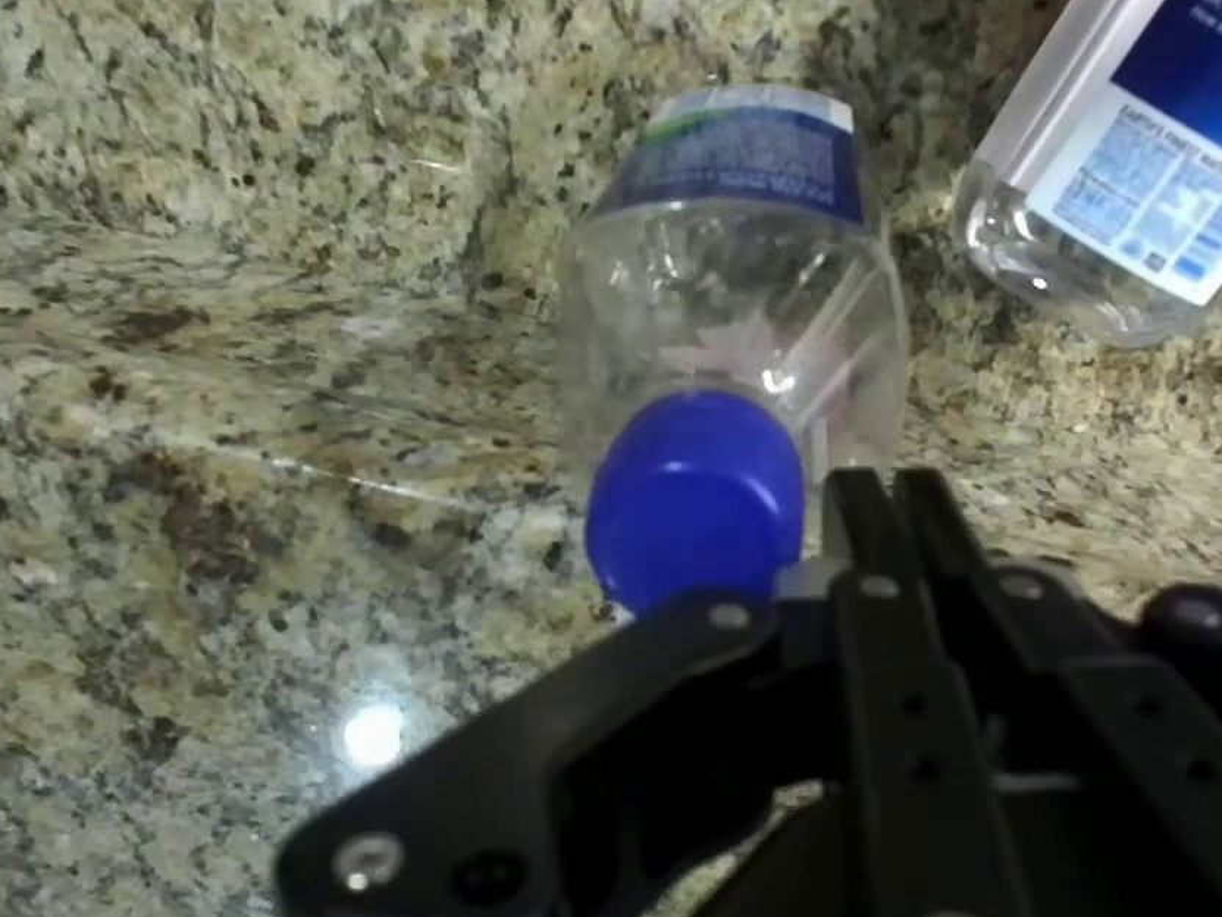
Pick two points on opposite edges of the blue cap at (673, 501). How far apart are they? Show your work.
Real size ≈ 2.9 cm
Edge pixels: (586, 514), (804, 483)
Apparent size = √((804 − 586)² + (514 − 483)²) = 220 px
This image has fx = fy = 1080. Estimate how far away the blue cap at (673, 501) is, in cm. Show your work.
Distance from the camera = focal length × real size / apparent size = 1080 × 2.9 / 220 = 14.2 cm
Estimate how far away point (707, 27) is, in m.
0.284
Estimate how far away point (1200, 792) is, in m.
0.086
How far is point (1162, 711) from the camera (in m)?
0.097
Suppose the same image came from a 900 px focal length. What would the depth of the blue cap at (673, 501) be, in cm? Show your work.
Distance from the camera = focal length × real size / apparent size = 900 × 2.9 / 220 = 11.9 cm
